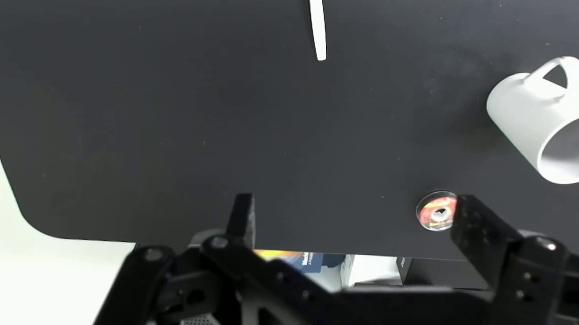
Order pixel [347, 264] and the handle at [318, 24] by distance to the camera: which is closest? The nearer one is the handle at [318, 24].
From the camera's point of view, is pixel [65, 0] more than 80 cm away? No.
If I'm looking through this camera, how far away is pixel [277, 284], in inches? Depth: 3.5 in.
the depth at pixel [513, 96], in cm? 44.0 cm.
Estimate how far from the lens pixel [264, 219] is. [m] 0.593 m.
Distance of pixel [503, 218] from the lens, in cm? 59.9 cm, roughly.
